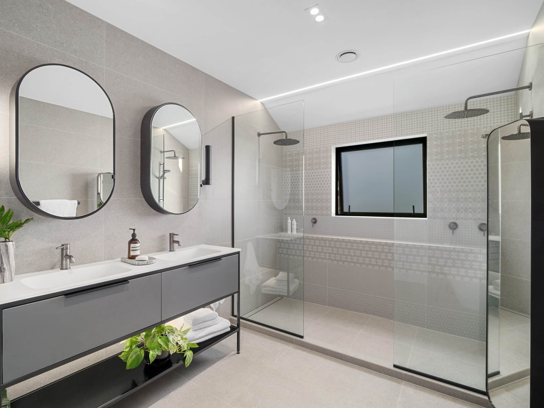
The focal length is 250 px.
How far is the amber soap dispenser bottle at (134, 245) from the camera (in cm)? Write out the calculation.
Opposite edges: (134, 228), (133, 259)
Physical size: about 21.1 cm
Size in the image = sqrt((134 - 133)^2 + (259 - 228)^2) = 31 px
Distance = focal length * physical size / size in the image = 250 * 21.1 / 31 = 170.2 cm
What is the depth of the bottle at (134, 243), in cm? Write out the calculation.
Opposite edges: (134, 228), (133, 259)
Physical size: about 21.1 cm
Size in the image = sqrt((134 - 133)^2 + (259 - 228)^2) = 31 px
Distance = focal length * physical size / size in the image = 250 * 21.1 / 31 = 170.2 cm
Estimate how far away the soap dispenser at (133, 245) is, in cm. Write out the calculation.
Opposite edges: (134, 228), (133, 259)
Physical size: about 21.1 cm
Size in the image = sqrt((134 - 133)^2 + (259 - 228)^2) = 31 px
Distance = focal length * physical size / size in the image = 250 * 21.1 / 31 = 170.2 cm
